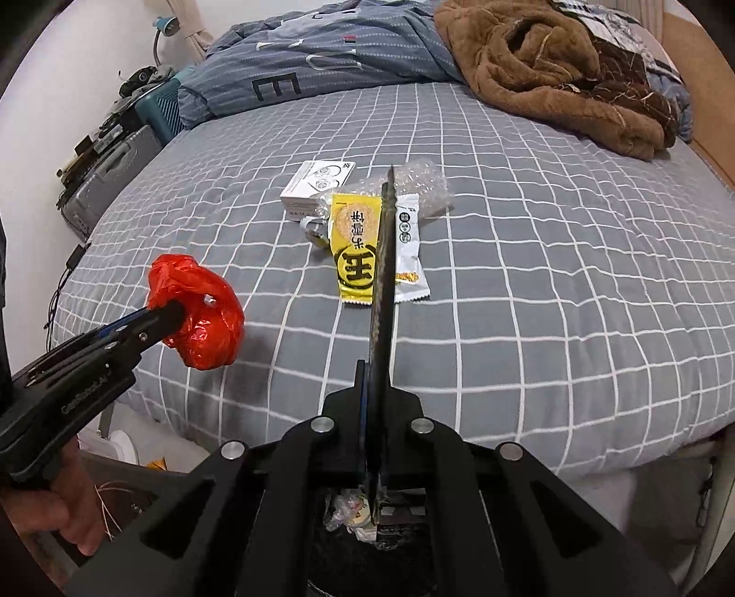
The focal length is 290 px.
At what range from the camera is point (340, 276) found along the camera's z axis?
0.239 m

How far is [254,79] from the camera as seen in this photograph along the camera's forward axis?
0.644 m

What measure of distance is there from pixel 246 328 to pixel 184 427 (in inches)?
5.26

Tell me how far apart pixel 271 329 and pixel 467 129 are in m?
0.467

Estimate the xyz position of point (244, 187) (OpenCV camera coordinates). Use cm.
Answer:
(-19.9, -17.8, 40.2)

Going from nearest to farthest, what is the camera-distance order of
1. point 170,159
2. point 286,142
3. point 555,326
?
point 555,326
point 286,142
point 170,159

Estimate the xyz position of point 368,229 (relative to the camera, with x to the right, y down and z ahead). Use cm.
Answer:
(0.1, -6.1, 24.9)

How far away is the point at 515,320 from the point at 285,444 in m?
0.201

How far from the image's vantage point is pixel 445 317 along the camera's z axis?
220mm

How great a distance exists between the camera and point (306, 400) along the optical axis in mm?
204

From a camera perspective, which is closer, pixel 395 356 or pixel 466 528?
pixel 466 528

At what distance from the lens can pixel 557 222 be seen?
267 mm

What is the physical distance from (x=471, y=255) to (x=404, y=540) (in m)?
0.586

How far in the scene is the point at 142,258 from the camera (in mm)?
355

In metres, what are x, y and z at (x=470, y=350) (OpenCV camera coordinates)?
(0.077, 0.039, 0.200)

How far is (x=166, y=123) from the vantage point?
2.486 ft

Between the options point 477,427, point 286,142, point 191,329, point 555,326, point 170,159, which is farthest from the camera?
point 170,159

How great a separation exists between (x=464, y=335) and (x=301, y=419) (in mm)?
140

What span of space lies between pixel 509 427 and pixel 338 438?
158 millimetres

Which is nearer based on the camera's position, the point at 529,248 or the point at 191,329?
the point at 191,329

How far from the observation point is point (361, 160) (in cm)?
38.7

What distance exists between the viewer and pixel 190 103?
70.9cm

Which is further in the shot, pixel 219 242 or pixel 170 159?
pixel 170 159
